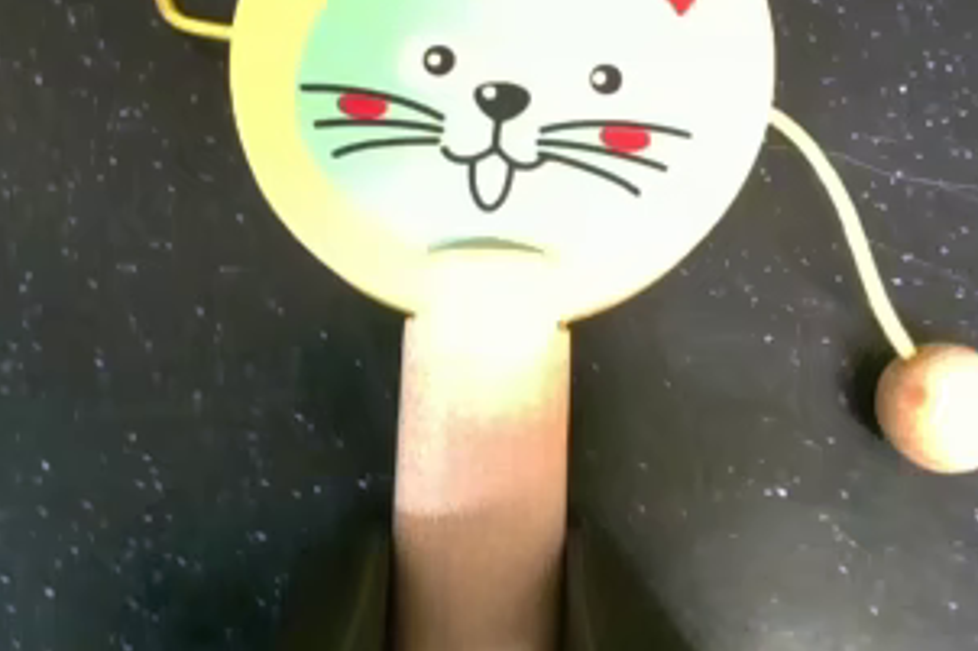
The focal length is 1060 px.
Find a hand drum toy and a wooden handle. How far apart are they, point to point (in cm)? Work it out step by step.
Hand drum toy: pixel (500, 108), depth: about 8.8 cm
Wooden handle: pixel (484, 480), depth: about 8.6 cm
Difference in the image plane: about 3.0 cm
Depth difference = 8.8 - 8.6 = 0.2 cm
Straight-line distance = sqrt(difference in the image plane^2 + depth difference^2) = sqrt(3.0^2 + 0.2^2) = 3.0 cm
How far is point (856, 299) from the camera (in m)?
0.107
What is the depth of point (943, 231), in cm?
10.8
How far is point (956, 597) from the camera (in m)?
0.102
